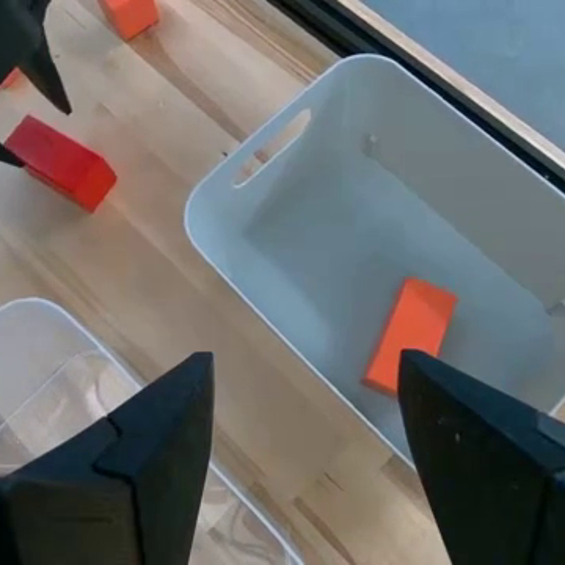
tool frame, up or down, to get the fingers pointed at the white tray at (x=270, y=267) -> down
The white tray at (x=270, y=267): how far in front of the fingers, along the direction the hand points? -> approximately 201 millimeters
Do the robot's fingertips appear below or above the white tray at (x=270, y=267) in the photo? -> below
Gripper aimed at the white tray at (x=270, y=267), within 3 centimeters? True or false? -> false
